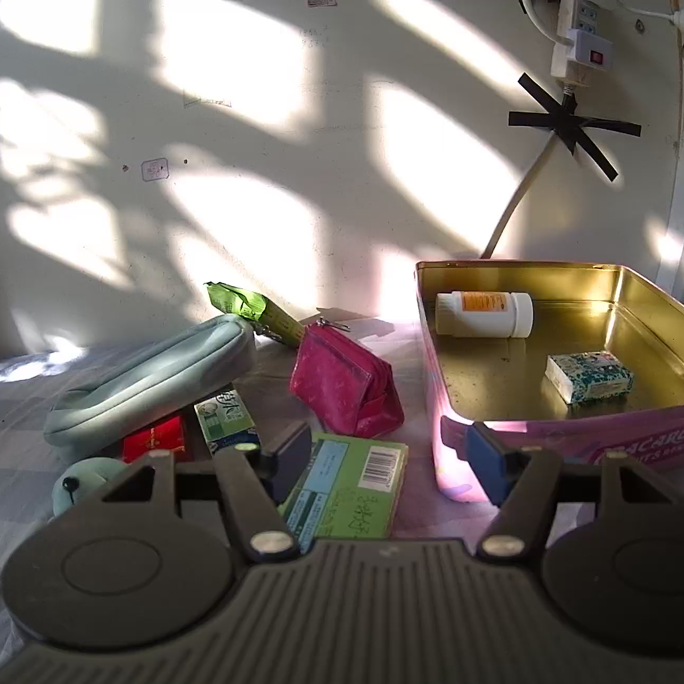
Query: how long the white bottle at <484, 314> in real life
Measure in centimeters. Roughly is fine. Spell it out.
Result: Eleven centimetres
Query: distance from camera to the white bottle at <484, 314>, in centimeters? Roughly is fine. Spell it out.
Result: Forty-three centimetres
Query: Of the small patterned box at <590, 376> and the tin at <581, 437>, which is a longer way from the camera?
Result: The small patterned box
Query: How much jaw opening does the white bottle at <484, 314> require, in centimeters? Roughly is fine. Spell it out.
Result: Five centimetres
